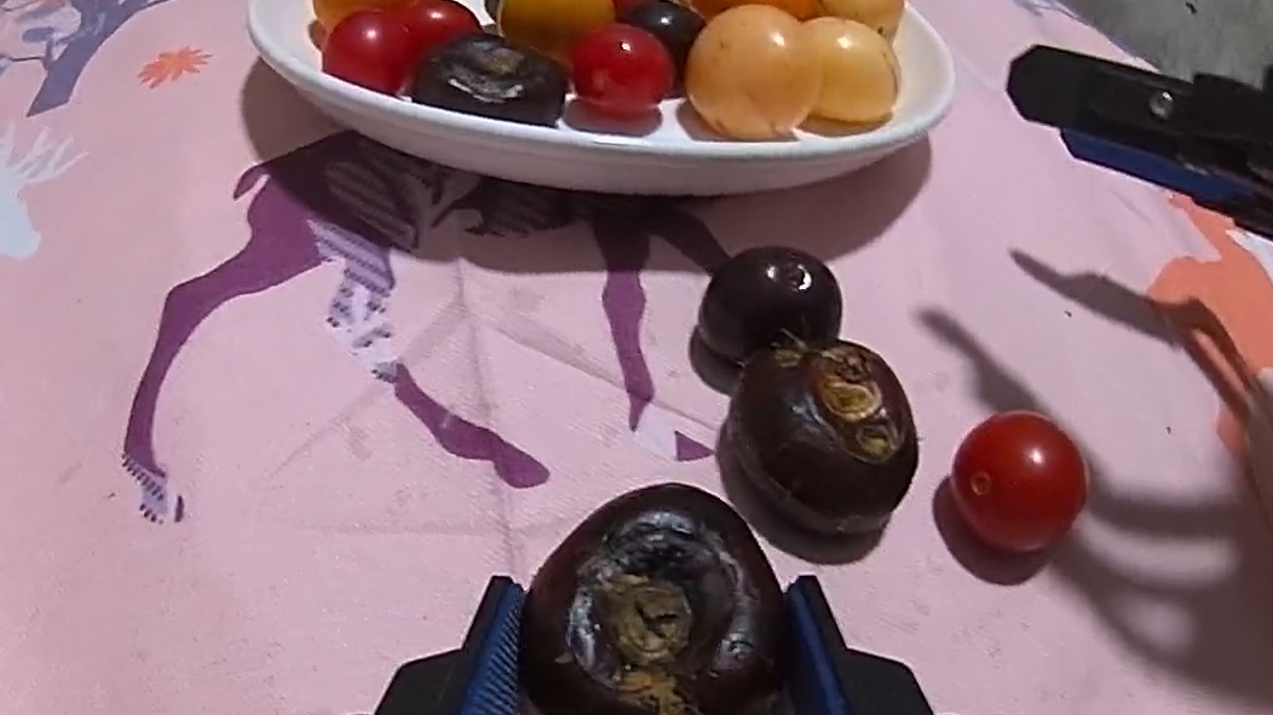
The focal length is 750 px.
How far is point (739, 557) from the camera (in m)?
0.12
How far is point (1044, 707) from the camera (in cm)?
12.7
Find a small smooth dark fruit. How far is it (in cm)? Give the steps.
Location: (770, 305)
Edge pixels: (696, 325), (835, 279)
Apparent size = √((835 − 696)² + (325 − 279)²) = 146 px
True size ≈ 3.3 cm
Distance from the camera = focal length × true size ÷ apparent size = 750 × 3.3 ÷ 146 = 17.0 cm
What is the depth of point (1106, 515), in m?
0.16
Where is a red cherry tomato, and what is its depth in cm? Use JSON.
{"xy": [1018, 480], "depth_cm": 13.5}
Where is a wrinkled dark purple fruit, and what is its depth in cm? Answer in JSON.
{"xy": [657, 629], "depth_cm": 10.9}
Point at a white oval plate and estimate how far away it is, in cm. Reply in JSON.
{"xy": [615, 169], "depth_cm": 16.7}
